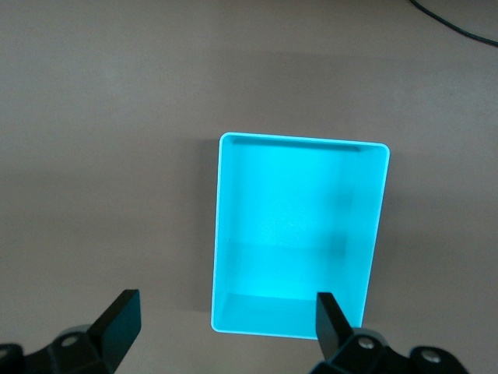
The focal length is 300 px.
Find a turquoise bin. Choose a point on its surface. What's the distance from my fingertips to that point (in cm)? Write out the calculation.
Where the fingertips would meet: at (231, 298), depth ≈ 16.4 cm
Turquoise bin: at (225, 234), depth ≈ 51.6 cm
Forward = object depth − fingertip depth = 51.6 − 16.4 = 35.2 cm
Right of the fingertips ≈ -3.3 cm
Down from the fingertips ≈ 1.9 cm
Distance = √(forward² + right² + down²) = √(35.2² + (-3.3)² + 1.9²) = 35.4 cm
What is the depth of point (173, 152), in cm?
52.9
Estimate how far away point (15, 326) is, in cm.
61.0
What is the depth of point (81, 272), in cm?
58.1
